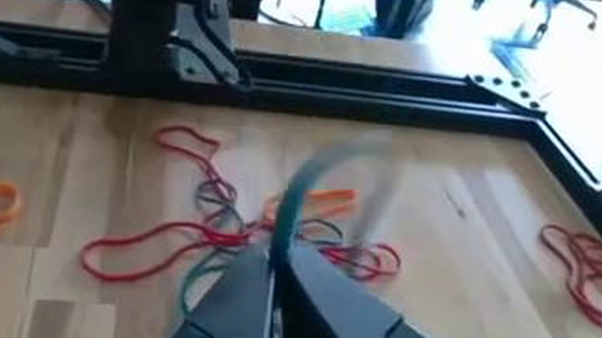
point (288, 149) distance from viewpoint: 0.486 metres
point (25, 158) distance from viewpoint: 0.401 metres
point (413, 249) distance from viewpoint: 0.427 metres
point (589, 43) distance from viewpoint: 3.573 metres
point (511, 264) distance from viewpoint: 0.440 metres
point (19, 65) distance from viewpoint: 0.463 metres
